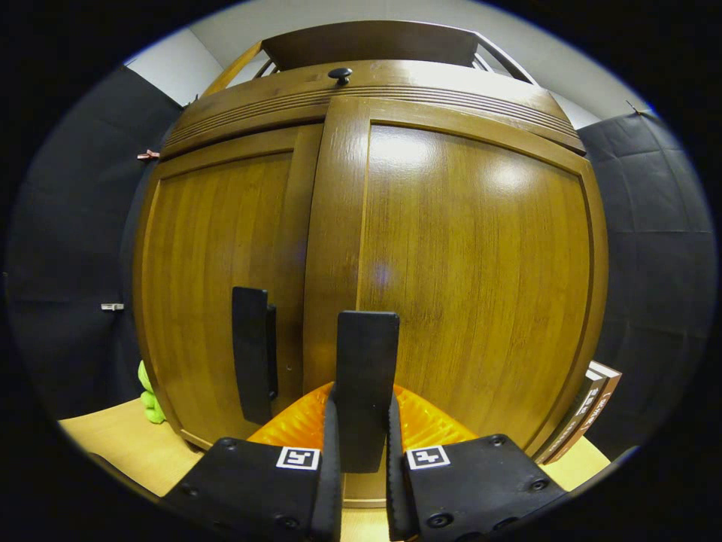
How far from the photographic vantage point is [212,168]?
212 millimetres

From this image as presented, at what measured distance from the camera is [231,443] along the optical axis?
0.190 ft

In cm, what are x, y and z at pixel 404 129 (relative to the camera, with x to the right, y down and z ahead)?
(3.9, -14.3, 17.9)

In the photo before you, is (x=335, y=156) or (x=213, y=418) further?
(x=213, y=418)

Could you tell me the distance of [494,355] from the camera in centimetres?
17.3

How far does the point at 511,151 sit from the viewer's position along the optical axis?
0.172 metres

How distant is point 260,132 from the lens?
0.210 meters

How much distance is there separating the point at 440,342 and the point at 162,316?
312 mm

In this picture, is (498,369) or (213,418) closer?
(498,369)

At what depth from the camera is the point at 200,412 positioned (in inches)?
8.59

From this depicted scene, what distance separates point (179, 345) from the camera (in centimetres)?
21.6

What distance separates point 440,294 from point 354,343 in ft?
0.297

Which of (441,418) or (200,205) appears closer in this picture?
(441,418)

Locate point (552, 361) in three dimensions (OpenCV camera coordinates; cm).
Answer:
(19.1, 10.1, 16.8)

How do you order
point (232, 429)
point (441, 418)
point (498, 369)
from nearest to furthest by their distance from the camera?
point (441, 418) < point (498, 369) < point (232, 429)

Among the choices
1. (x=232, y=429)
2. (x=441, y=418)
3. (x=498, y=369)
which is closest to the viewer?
(x=441, y=418)

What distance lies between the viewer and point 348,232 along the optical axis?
0.172 metres

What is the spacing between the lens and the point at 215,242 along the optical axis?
0.685 feet

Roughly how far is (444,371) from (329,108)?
0.965ft

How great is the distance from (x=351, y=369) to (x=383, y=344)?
2.3 cm

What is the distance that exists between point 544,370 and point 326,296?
0.226m

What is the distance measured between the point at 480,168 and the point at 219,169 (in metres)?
0.262

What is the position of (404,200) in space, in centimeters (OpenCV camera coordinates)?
(3.4, -6.2, 17.9)
